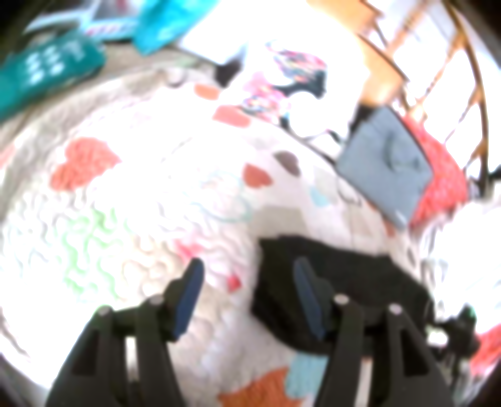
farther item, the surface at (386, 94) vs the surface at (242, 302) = the surface at (386, 94)
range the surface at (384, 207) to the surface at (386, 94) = 43.7 centimeters
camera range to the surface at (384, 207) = 50.2 centimeters
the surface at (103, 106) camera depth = 18.9 centimeters
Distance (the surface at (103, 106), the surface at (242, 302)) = 31.4 centimeters
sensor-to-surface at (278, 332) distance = 15.8 centimeters
